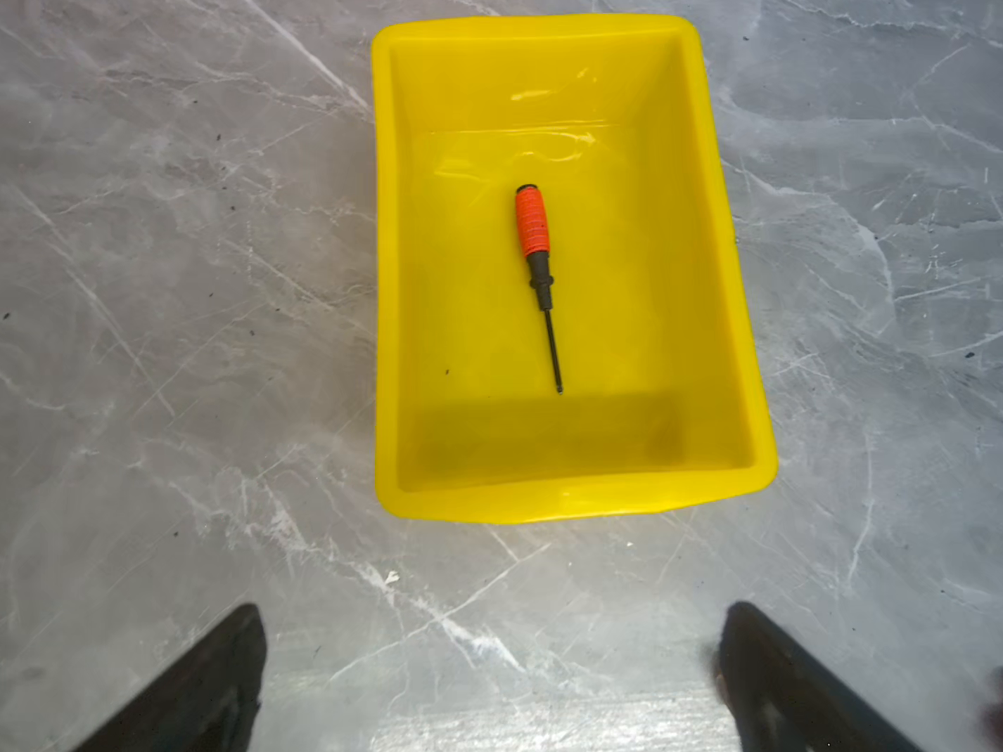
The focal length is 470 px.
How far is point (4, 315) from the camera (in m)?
0.293
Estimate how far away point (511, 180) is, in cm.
32.3
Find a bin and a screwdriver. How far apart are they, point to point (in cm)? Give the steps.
Bin: at (567, 498), depth ≈ 20.8 cm
Screwdriver: at (536, 240), depth ≈ 30.0 cm
Gap across the image ≈ 12.8 cm
Depth gap = 30.0 - 20.8 = 9.2 cm
Distance = √(gap across the image² + depth gap²) = √(12.8² + 9.2²) = 15.8 cm
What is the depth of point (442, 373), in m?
0.291
